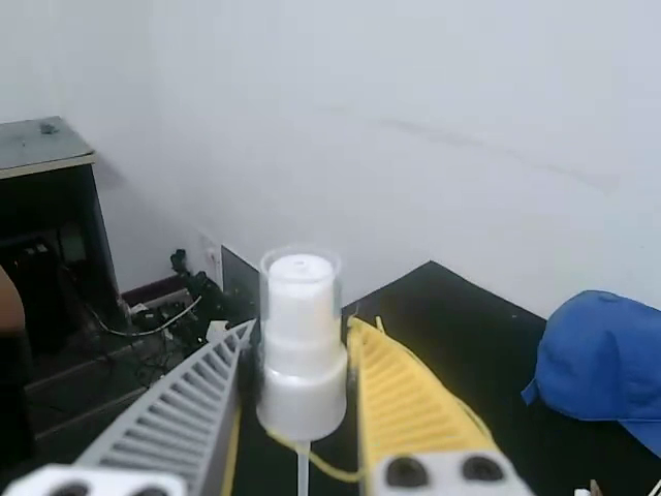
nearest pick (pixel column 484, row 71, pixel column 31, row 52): pixel column 484, row 71
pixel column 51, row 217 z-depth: 1.8 metres
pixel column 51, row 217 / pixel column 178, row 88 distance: 0.7 metres
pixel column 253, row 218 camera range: 1.4 metres
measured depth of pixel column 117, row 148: 1.8 metres
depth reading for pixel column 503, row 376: 0.6 metres
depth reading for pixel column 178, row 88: 1.6 metres
